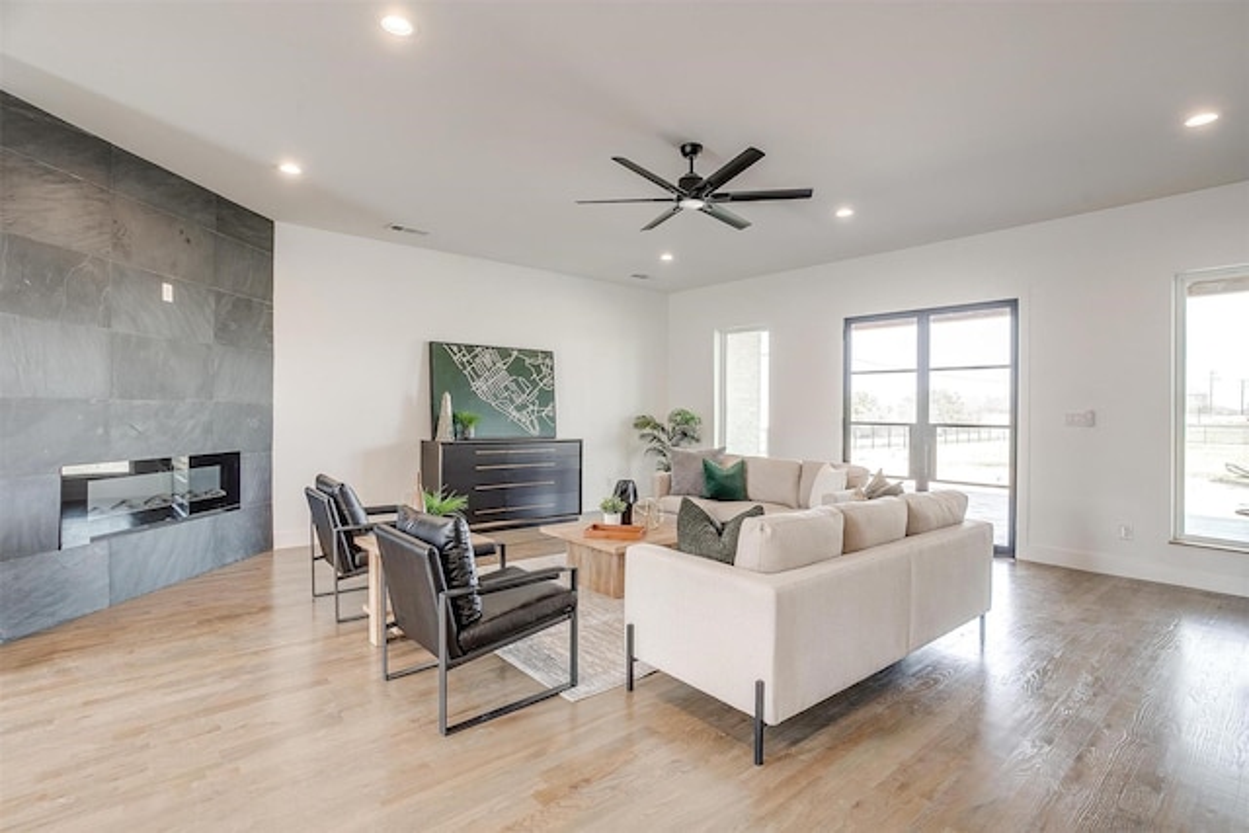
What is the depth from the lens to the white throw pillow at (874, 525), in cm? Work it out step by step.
Edges: (843, 529), (907, 515)
Actual span across the line of sight ≈ 33.1 cm
Span in pixels = sqrt((907 - 843)^2 + (529 - 515)^2) = 66 px
Focal length ≈ 600 px
Distance = focal length * actual span / span in pixels = 600 * 33.1 / 66 = 300.9 cm
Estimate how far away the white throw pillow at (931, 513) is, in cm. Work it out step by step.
Edges: (907, 515), (967, 507)
Actual span across the line of sight ≈ 35.0 cm
Span in pixels = sqrt((967 - 907)^2 + (515 - 507)^2) = 61 px
Distance = focal length * actual span / span in pixels = 600 * 35.0 / 61 = 344.3 cm
